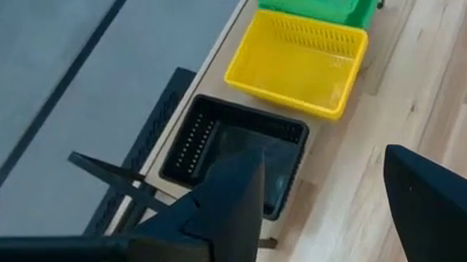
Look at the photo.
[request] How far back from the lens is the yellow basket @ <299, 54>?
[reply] 54.3 cm.
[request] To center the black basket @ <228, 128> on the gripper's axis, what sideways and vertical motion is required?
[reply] 9.4 cm left, 15.7 cm down.
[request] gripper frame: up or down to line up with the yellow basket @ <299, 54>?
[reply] Down.
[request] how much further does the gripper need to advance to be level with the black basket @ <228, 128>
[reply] 36.7 cm.
